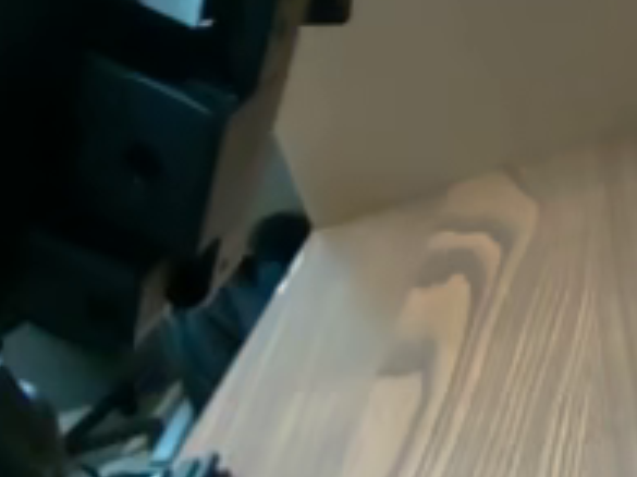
> From this vantage point, how far off is the spot at pixel (364, 338)?
[1] 40 centimetres [2] 273 centimetres [3] 76 centimetres [4] 145 centimetres
[3] 76 centimetres
> The spot at pixel (468, 112) — depth?
[1] 94 centimetres [2] 160 centimetres
[1] 94 centimetres
> Kindly provide the distance between the spot at pixel (592, 148) and the spot at pixel (419, 351).
[1] 62 centimetres [2] 30 centimetres [3] 7 centimetres [4] 14 centimetres
[2] 30 centimetres
> Could you work out the distance between the spot at pixel (468, 112) and the spot at pixel (364, 338)?
[1] 94 centimetres [2] 50 centimetres [3] 27 centimetres
[3] 27 centimetres
> From where this photo was taken, how far away is the spot at pixel (135, 115)?
[1] 30 centimetres [2] 15 centimetres
[2] 15 centimetres
> Please report the distance between the lens and the spot at pixel (321, 432).
[1] 67 centimetres [2] 99 centimetres [3] 45 centimetres
[1] 67 centimetres
